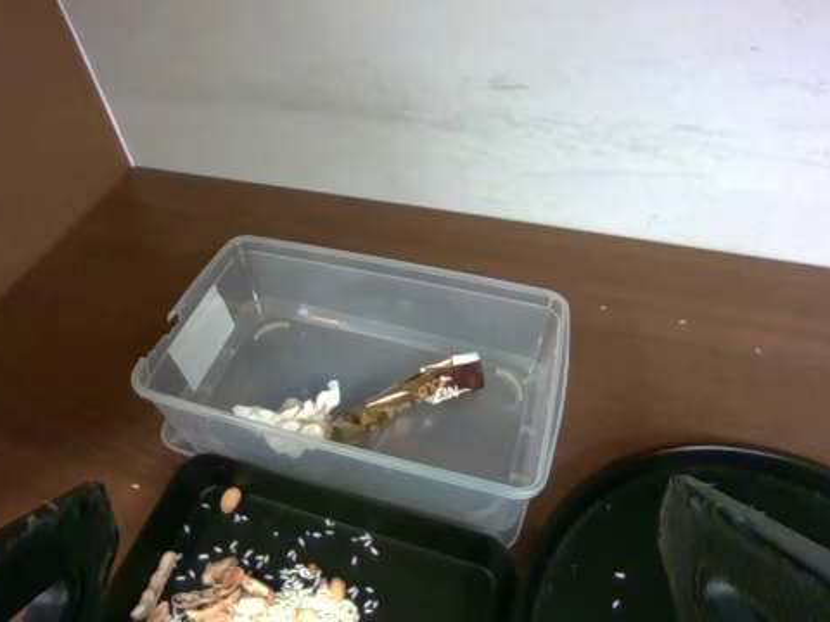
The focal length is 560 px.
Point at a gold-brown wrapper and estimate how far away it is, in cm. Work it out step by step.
Position in the image: (446, 379)
Opposite edges: (336, 422), (481, 366)
Size in pixels = √((481 - 336)² + (422 - 366)²) = 155 px
Physical size ≈ 13.8 cm
Depth = focal length · physical size / size in pixels = 560 · 13.8 / 155 = 49.9 cm
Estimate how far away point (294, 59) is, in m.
0.619
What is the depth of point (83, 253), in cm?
68.8
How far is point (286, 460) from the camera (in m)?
0.435
